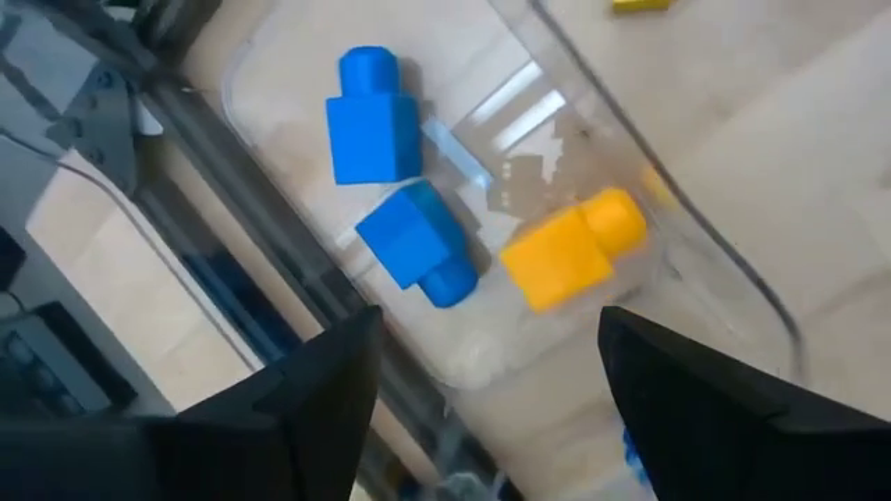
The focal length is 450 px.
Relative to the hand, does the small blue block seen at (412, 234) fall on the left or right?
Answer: Left.
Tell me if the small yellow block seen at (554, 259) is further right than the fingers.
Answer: Yes.
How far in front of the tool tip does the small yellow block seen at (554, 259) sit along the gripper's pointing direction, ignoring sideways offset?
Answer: 8.0 centimetres.
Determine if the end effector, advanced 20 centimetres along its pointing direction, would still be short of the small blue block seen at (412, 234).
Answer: No.
